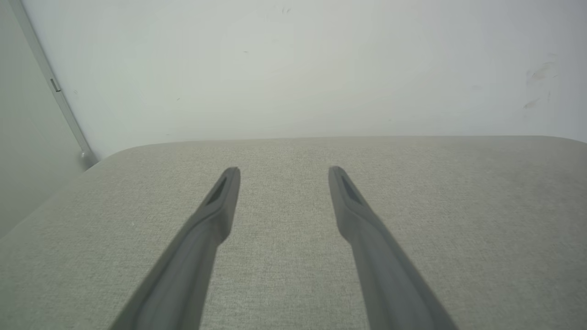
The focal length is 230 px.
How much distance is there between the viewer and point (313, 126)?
70.1 cm

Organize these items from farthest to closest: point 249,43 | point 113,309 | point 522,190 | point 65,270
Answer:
point 249,43 → point 522,190 → point 65,270 → point 113,309

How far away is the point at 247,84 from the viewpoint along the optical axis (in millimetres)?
639

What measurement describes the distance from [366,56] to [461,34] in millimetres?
253

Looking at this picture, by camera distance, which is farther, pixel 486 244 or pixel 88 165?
pixel 88 165

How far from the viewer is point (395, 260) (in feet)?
0.200

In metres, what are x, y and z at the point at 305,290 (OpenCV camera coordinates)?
(0.011, 0.121, 0.201)

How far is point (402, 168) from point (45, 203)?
22.51 inches

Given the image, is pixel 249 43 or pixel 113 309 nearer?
pixel 113 309

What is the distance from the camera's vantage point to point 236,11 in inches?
21.71

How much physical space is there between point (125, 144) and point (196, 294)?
86.2 centimetres

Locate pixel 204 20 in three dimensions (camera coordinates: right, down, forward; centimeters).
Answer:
(-22.6, -34.8, 55.9)

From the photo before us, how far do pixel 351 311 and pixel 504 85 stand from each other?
0.808 m

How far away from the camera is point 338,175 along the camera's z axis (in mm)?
99

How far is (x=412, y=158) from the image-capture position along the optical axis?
1.281 ft

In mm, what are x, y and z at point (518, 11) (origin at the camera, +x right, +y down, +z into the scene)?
(585, -379, 541)

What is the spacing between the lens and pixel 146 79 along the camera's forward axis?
0.633m

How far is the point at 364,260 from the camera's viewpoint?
66mm

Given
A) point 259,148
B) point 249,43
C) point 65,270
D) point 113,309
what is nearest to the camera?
point 113,309

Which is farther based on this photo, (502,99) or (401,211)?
(502,99)

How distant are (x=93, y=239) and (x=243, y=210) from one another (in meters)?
0.178

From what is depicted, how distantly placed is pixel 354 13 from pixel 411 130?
384mm

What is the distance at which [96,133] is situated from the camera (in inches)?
28.37
